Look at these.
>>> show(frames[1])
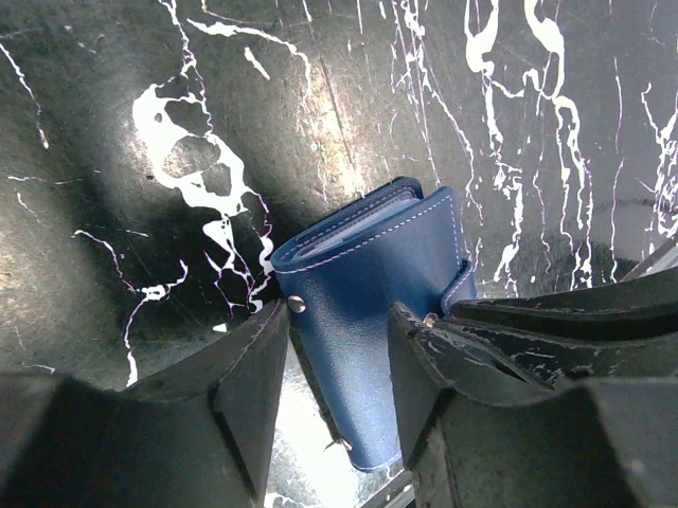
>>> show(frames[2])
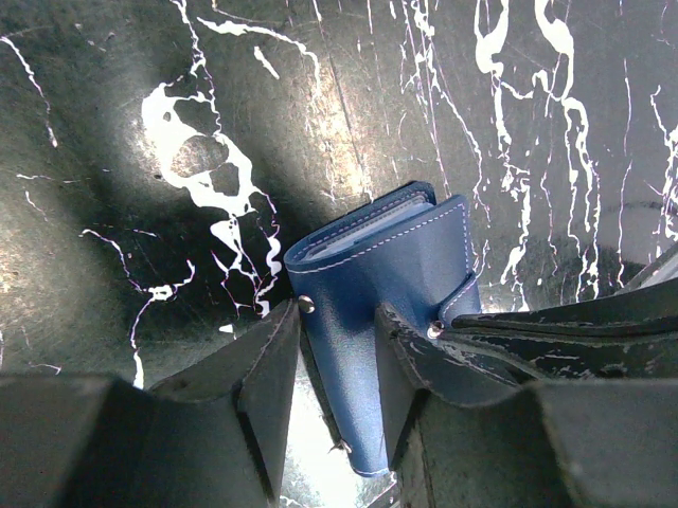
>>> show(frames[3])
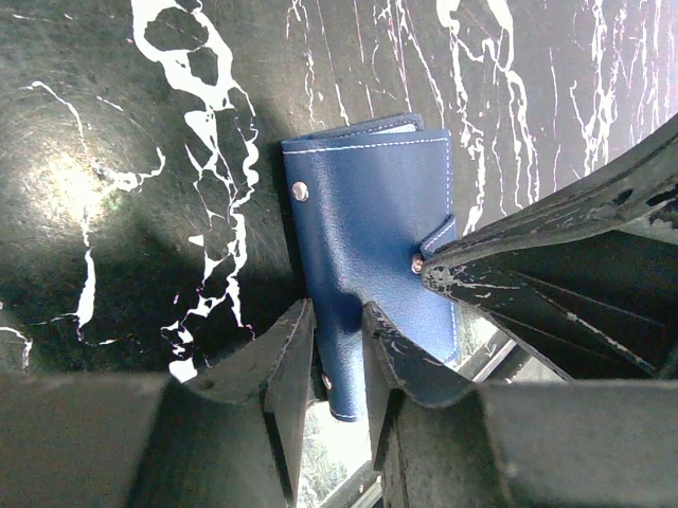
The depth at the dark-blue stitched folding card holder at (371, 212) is 14 cm.
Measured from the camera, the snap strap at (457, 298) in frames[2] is 17 cm away.
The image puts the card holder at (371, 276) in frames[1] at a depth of 15 cm.
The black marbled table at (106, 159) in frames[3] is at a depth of 10 cm.
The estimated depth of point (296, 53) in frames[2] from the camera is 13 cm.
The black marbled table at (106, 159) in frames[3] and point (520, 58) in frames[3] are 22 cm apart.
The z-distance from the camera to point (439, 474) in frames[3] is 5 cm.
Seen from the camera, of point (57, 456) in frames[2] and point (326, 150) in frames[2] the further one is point (326, 150) in frames[2].
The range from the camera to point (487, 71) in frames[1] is 18 cm.
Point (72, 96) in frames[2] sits 10 cm from the camera.
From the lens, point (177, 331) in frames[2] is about 13 cm away.
